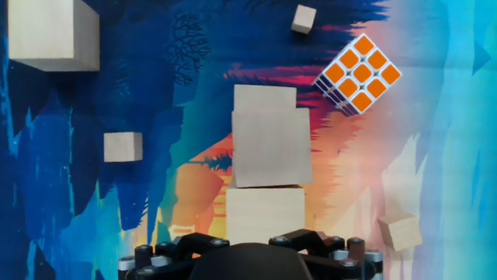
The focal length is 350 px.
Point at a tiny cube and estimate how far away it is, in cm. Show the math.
Position in the image: (399, 225)
Edge pixels: (396, 213), (405, 248)
Size in the image = sqrt((405 - 396)**2 + (248 - 213)**2) = 36 px
Real size ~ 3.7 cm
Distance = focal length * real size / size in the image = 350 * 3.7 / 36 = 36.0 cm
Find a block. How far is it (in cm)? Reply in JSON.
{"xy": [54, 26], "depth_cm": 32.1}
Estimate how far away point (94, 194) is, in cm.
38.3
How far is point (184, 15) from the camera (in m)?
0.384
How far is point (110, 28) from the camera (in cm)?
38.2
